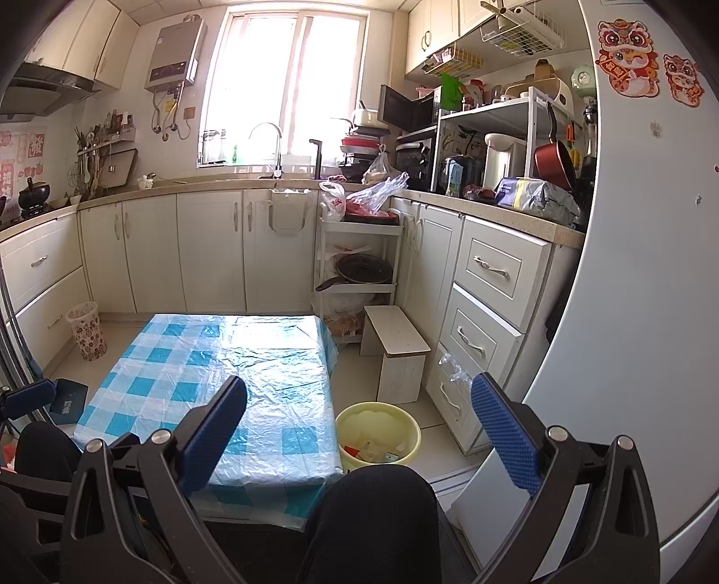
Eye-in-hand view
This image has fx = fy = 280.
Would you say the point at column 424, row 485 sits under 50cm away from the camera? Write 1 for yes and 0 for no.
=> 1
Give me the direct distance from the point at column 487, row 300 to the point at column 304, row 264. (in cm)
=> It comes to 96.7cm.
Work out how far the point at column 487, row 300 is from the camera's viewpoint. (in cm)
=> 68.5cm, roughly.
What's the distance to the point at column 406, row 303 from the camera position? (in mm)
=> The depth is 1223mm.
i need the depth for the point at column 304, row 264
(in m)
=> Depth: 1.397m.
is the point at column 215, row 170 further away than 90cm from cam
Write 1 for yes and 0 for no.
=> 1
